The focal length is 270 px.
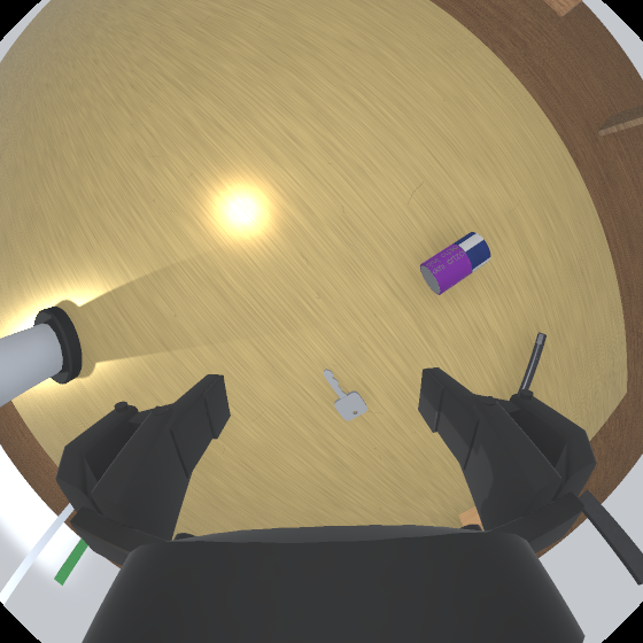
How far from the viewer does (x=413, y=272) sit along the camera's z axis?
189mm

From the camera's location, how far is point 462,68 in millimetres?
142

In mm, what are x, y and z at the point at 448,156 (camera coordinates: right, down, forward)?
(101, -132, 167)

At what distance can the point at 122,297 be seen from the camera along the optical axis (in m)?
0.19

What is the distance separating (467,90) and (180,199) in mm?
271

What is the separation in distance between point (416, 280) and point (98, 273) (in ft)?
0.94

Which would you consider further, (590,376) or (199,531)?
(199,531)

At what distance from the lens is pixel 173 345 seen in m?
0.20

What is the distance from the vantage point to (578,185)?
16.2cm

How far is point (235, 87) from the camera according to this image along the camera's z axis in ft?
0.50

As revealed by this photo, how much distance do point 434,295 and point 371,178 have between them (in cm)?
10.1

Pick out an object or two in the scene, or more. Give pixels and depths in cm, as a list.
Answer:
- key (346,400): 20.9 cm
- battery (455,262): 16.2 cm
- cube (471,517): 24.4 cm

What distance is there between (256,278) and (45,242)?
280mm

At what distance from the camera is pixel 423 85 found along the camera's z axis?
0.15m

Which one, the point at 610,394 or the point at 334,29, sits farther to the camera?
the point at 610,394

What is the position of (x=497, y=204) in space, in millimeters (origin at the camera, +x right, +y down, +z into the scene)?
(149, -98, 174)

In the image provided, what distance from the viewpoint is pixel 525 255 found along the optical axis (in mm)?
183

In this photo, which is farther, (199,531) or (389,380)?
(199,531)
